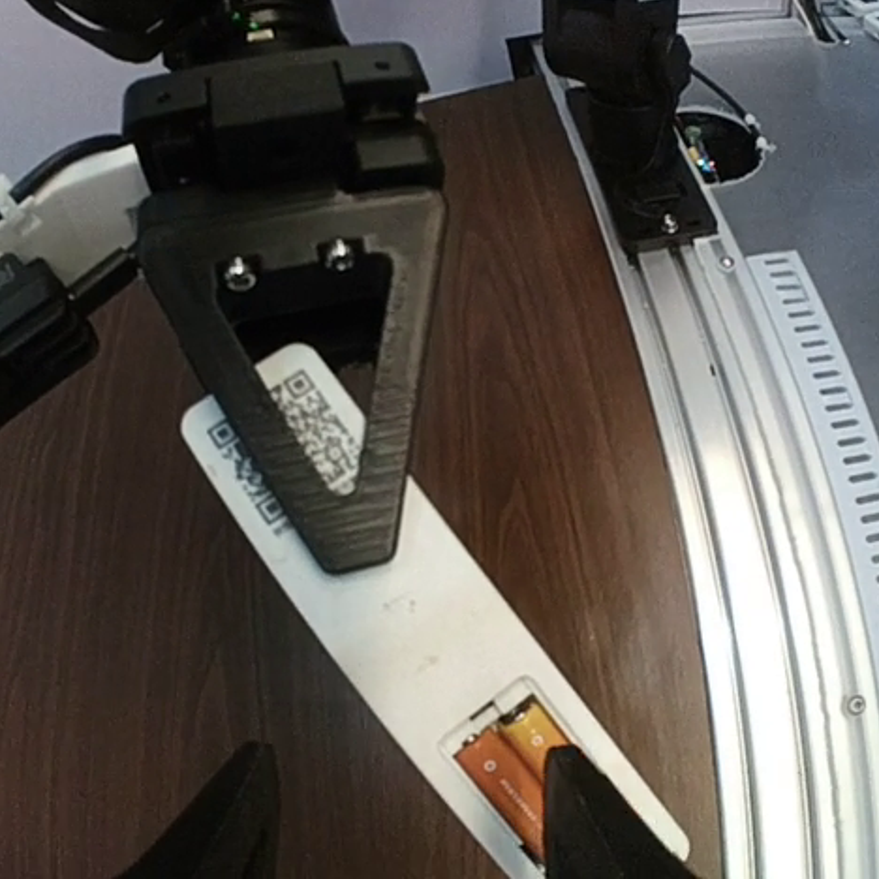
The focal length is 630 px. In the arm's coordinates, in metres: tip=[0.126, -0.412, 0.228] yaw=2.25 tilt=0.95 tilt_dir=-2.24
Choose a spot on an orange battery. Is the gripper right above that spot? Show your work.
Orange battery: at (526, 727)
Spot straight below the gripper: (446, 772)
Error right in the picture ≈ 0.015 m
Error up in the picture ≈ 0.008 m
Picture right, in the arm's axes = (cos(yaw), sin(yaw)) = (cos(2.25), sin(2.25)) = (-0.628, 0.778)
Picture up, in the arm's axes = (-sin(yaw), cos(yaw)) = (-0.778, -0.628)
Move = error right · picture right + error up · picture up = 0.015 · (-0.628, 0.778) + 0.008 · (-0.778, -0.628) = (-0.016, 0.007) m
Target = tip + move = (0.126, -0.412) + (-0.016, 0.007) = (0.110, -0.405) m
Length of the move = √((-0.016)² + 0.007²) = 0.017 m
Lined up (within 0.02 m)? 0.017 < 0.02, so yes
